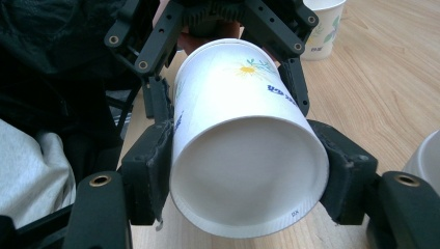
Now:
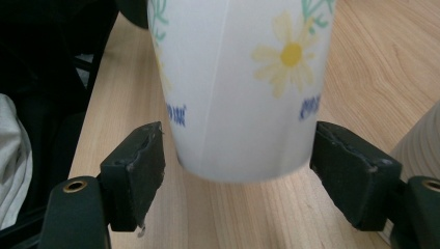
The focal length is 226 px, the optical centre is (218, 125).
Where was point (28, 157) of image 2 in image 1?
[72, 189]
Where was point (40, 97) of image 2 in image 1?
[82, 134]
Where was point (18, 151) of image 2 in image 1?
[65, 184]
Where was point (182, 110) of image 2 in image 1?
moved
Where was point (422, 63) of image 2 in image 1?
[419, 109]
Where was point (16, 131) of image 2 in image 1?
[66, 166]
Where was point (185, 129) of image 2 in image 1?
moved
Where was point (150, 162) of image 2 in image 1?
on the gripper
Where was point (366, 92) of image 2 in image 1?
[369, 135]
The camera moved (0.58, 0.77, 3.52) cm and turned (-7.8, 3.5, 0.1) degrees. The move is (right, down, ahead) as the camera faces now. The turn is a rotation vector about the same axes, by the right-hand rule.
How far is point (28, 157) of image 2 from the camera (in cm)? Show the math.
In image 1: (72, 189)
Lens distortion: small
Corrected for the turn = (72, 189) rotated by (7.8, -3.5, -0.1) degrees = (56, 159)
Shift in x = 56 - 28 = 28 px
Pixels from centre = 56 - 218 = -162 px
Depth = (focal length · move right - pixels from centre · move ahead) / shift = (226 · 0.58 - (-162) · 3.52) / 28 = (131.08 - (-570.24)) / 28 = 701.32 / 28 = 25.0 cm
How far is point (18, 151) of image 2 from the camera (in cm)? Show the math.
In image 1: (65, 184)
Lens distortion: small
Corrected for the turn = (65, 184) rotated by (7.8, -3.5, -0.1) degrees = (49, 154)
Shift in x = 49 - 18 = 31 px
Pixels from centre = 49 - 218 = -169 px
Depth = (focal length · move right - pixels from centre · move ahead) / shift = (226 · 0.58 - (-169) · 3.52) / 31 = (131.08 - (-594.88)) / 31 = 725.96 / 31 = 23.4 cm
